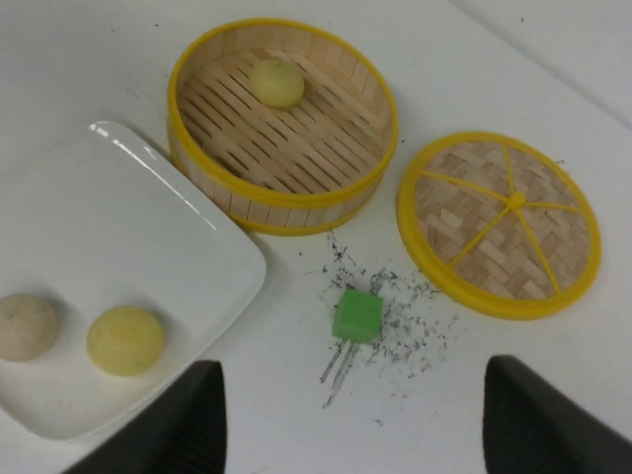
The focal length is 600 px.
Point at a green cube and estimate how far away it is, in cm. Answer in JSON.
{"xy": [358, 315], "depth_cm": 48.1}
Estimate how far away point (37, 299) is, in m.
0.455
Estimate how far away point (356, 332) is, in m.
0.484
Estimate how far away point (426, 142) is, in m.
0.620
